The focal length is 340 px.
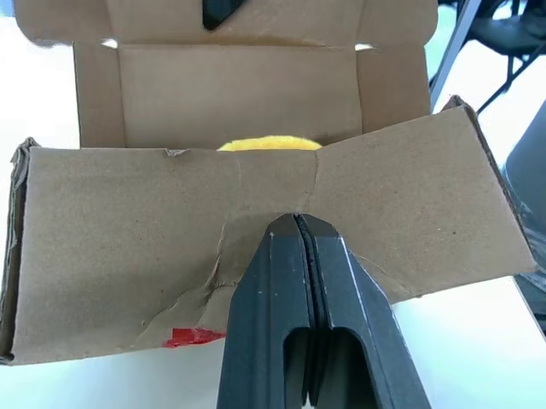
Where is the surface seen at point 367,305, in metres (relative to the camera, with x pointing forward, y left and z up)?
(0.063, -0.018, -0.019)

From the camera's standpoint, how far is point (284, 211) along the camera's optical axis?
107 millimetres

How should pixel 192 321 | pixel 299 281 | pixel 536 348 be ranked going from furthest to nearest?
pixel 536 348 > pixel 192 321 > pixel 299 281

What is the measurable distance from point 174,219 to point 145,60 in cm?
13.2

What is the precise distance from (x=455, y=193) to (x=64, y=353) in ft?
0.408

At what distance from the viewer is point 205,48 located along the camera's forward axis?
19.5 centimetres

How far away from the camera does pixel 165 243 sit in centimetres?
9.6

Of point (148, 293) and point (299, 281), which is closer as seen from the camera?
point (299, 281)

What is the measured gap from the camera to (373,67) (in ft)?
0.706

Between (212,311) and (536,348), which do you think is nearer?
(212,311)

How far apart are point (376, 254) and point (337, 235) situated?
31mm

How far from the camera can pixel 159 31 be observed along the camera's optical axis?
0.186 metres

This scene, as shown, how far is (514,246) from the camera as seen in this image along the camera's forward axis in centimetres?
10.3

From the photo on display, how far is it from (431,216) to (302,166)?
0.147 feet

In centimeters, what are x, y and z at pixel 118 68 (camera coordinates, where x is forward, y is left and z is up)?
(18.6, 8.5, 7.6)

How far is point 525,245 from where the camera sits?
0.341 feet

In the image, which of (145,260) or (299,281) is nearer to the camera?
(299,281)

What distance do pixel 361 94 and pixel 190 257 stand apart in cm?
17.0

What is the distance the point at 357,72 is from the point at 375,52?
0.017 meters

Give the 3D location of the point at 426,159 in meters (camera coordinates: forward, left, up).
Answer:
(0.112, -0.052, 0.015)

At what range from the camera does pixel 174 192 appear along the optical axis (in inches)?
4.02

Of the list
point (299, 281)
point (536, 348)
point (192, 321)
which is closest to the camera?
point (299, 281)

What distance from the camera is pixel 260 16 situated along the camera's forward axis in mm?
193
